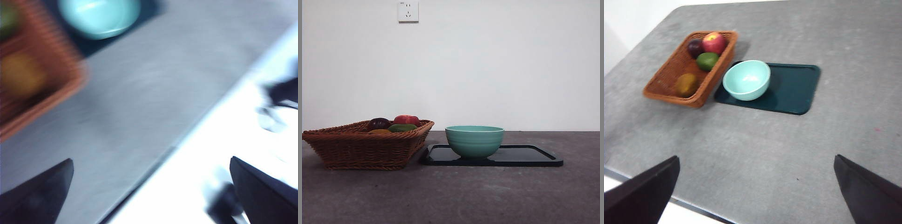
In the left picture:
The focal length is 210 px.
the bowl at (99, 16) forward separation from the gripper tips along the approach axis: 39 centimeters.
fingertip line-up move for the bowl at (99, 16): 11 centimeters left and 10 centimeters up.
